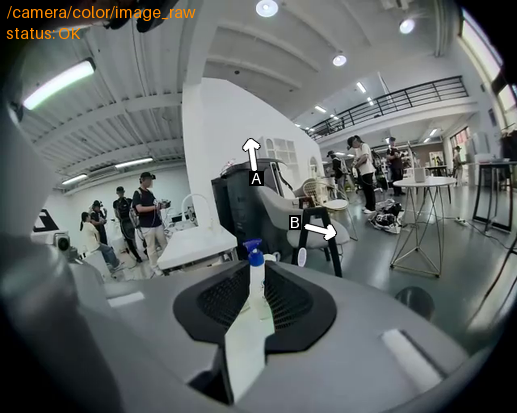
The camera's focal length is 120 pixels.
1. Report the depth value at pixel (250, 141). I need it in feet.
7.8 ft
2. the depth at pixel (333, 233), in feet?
1.8 ft
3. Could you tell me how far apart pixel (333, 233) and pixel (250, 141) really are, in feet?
7.8 ft
